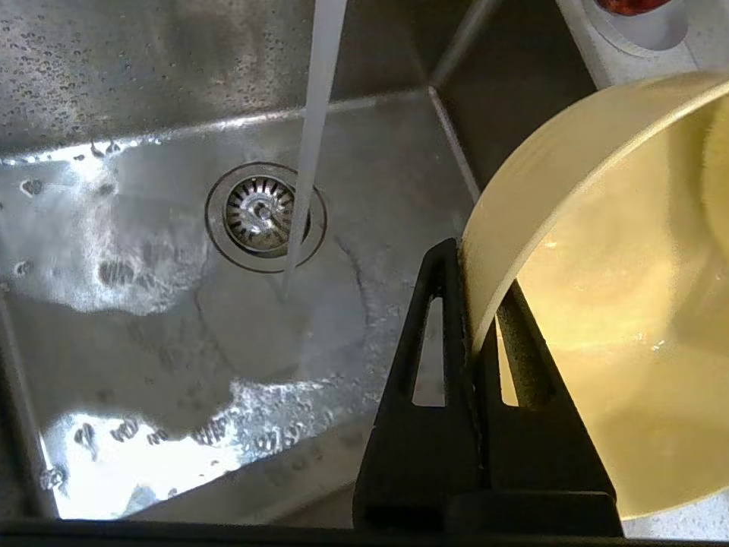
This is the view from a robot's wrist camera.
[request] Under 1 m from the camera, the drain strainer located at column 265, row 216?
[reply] Yes.
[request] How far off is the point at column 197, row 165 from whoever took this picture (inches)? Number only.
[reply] 19.9
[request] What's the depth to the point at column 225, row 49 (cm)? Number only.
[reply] 43.3
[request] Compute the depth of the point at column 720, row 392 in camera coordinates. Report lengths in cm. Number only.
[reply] 14.0
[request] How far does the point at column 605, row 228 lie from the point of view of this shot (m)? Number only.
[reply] 0.153
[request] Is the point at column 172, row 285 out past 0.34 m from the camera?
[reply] Yes.
